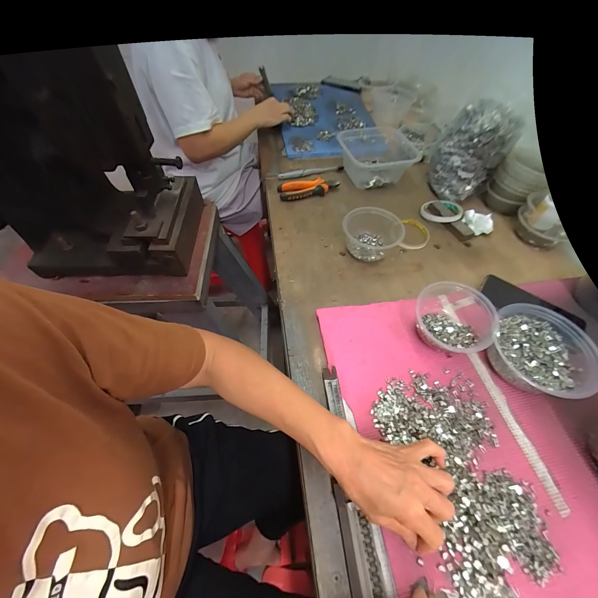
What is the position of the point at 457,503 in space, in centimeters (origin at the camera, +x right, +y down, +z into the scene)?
(18.1, 23.4, 30.3)

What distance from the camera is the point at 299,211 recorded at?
2.012 ft

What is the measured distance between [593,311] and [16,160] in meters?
0.983

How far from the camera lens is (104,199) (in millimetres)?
460

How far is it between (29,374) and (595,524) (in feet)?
1.883

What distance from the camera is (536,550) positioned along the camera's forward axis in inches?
11.18

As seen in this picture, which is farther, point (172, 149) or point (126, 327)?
point (172, 149)

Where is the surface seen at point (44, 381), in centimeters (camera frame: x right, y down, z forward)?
(-18.2, 5.9, 19.0)

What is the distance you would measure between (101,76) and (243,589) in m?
0.766

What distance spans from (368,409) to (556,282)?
1.487ft

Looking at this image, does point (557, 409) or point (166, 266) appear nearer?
point (557, 409)

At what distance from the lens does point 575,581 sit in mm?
276

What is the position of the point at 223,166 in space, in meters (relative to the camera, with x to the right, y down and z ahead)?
(-0.237, -0.417, 0.836)

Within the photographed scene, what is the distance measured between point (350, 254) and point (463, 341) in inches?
9.93

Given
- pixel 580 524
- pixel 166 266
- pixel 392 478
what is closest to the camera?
pixel 392 478

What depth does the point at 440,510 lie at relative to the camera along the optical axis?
0.268m

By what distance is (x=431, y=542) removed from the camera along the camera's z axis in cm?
25.1

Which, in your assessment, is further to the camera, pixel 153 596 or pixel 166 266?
pixel 166 266

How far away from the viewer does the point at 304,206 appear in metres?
0.625

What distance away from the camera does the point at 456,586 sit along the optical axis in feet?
0.887

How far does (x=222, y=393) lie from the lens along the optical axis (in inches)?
13.54

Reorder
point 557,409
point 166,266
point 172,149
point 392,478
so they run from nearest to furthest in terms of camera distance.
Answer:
point 392,478 < point 557,409 < point 166,266 < point 172,149

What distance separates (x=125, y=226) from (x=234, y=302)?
66.9cm
